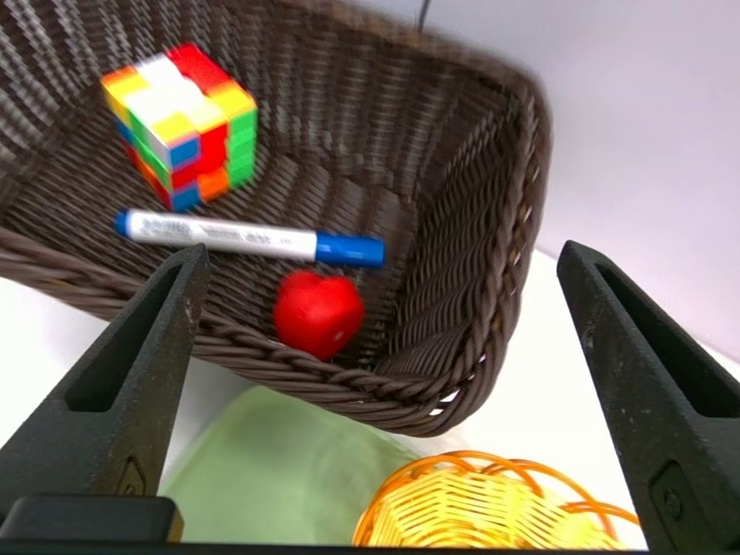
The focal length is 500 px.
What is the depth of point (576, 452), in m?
0.27
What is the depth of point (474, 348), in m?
0.18
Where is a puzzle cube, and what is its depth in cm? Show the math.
Position in the image: (182, 106)
Endpoints: (160, 54), (218, 196)
Size in pixels = √((218 - 160)² + (196 - 54)²) = 153 px
Real size ≈ 8.1 cm
Depth = focal length · real size / size in pixels = 500 · 8.1 / 153 = 26.5 cm
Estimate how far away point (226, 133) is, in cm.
26.2
